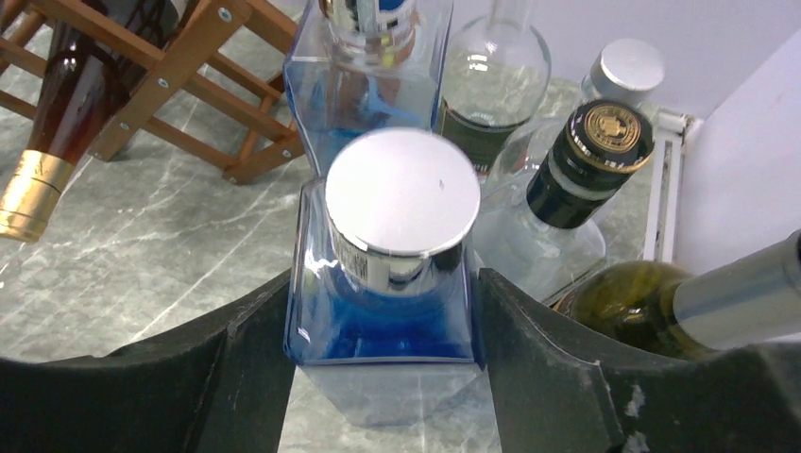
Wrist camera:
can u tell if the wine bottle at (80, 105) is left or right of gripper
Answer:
left
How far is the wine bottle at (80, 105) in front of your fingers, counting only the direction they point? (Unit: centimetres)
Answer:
18.4 cm
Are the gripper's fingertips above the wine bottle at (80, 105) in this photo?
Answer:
no
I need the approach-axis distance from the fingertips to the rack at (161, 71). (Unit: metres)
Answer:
0.187 m
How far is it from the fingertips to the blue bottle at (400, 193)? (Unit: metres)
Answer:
0.059 m
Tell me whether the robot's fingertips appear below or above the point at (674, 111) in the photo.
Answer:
below
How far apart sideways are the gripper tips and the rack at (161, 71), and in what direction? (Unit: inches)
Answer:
left 6.7 in
